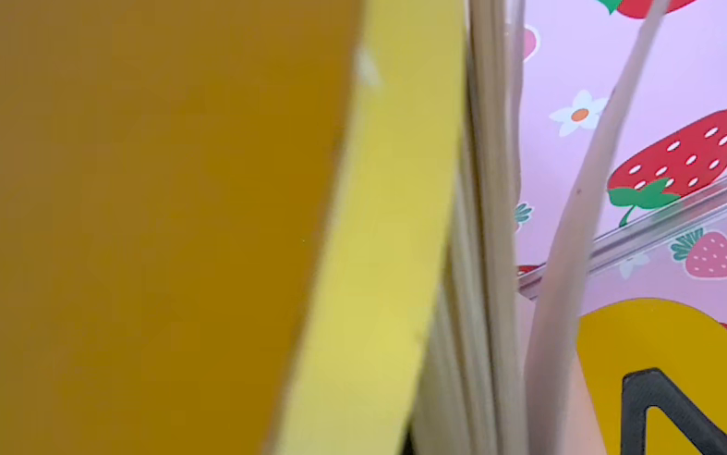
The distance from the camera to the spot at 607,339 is 0.501 m.
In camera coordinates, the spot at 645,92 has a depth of 0.590 m.
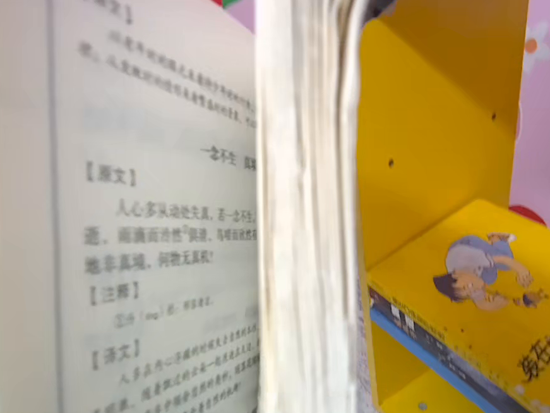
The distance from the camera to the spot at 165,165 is 0.090 m.
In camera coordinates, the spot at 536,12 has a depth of 0.574 m.
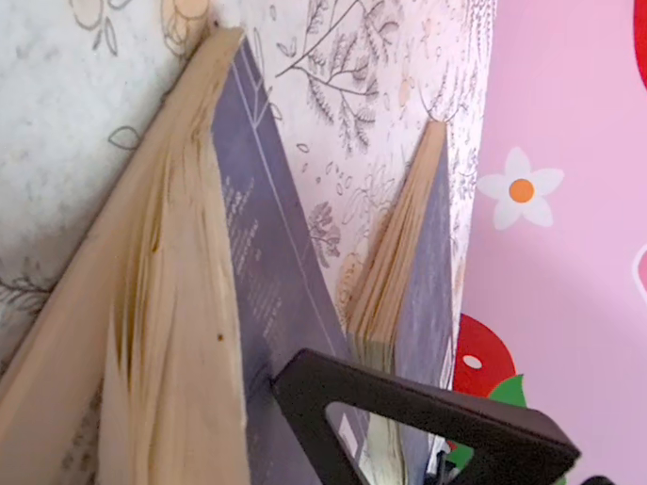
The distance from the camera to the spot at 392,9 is 0.251 m.
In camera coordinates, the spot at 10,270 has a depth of 0.089 m.
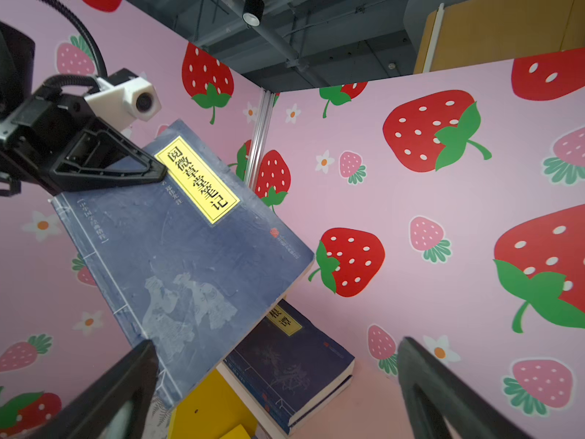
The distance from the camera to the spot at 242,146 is 0.833 m.
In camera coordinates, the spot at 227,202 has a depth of 0.211 m.
